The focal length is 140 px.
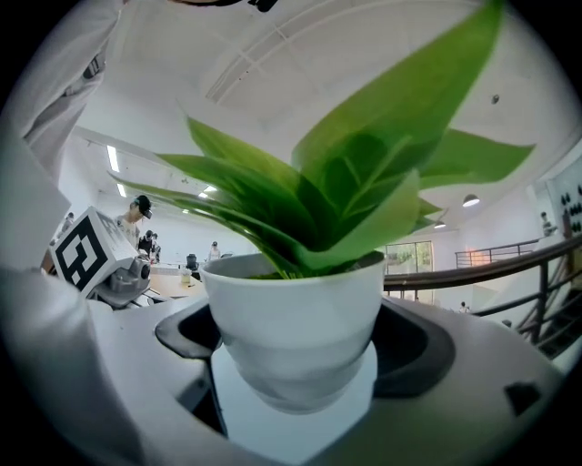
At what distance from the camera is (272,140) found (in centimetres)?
261.7

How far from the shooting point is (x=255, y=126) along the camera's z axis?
7.330 ft

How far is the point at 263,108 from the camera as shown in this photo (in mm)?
1972

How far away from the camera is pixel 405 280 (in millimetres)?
512

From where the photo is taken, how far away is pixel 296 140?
106.66 inches

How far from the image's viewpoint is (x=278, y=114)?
2.091 metres

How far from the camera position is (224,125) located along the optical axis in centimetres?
173.6

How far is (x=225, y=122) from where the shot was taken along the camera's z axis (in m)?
1.749

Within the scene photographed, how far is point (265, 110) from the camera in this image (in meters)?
2.009
